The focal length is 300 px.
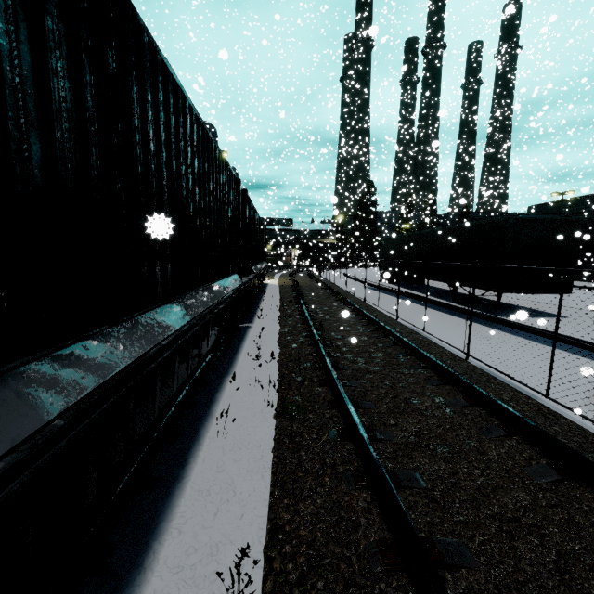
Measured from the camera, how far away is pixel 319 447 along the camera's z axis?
342 centimetres

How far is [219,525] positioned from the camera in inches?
95.7

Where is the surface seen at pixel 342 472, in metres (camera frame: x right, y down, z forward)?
(0.46, 1.78, 3.00)

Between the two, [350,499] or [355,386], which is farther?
[355,386]

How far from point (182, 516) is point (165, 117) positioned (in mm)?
3729

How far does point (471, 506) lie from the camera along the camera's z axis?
265 cm

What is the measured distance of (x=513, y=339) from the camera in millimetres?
9742

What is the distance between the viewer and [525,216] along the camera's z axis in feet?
34.3

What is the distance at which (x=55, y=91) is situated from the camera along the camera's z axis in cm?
153

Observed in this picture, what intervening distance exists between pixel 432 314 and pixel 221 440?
41.2 ft

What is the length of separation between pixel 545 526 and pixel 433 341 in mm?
6103

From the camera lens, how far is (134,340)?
83.3 inches

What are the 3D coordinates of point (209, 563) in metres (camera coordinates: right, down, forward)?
(-0.64, 1.93, 2.15)

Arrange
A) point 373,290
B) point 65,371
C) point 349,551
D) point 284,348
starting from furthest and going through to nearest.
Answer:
point 373,290, point 284,348, point 349,551, point 65,371

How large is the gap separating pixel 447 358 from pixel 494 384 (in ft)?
4.20

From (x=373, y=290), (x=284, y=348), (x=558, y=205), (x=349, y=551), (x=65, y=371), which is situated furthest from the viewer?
(x=558, y=205)

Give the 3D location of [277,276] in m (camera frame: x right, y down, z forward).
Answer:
(-2.00, -2.20, 31.30)

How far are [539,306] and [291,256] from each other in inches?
2262

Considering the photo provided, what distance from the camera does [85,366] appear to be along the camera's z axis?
1606mm

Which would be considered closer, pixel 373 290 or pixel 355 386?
pixel 355 386

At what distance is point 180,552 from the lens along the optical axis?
86.4 inches

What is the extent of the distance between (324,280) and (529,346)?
17082 mm
